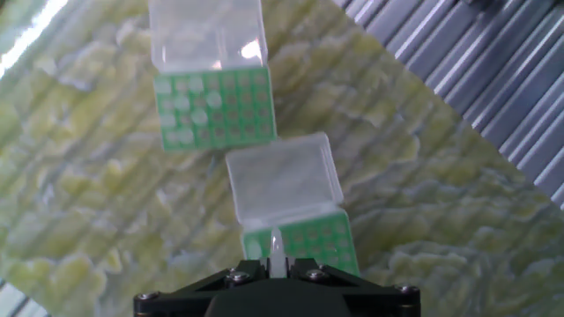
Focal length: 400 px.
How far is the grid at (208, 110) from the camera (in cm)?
42.5
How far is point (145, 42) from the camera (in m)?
0.55
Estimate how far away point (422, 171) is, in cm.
59.7
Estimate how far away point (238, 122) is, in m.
0.43
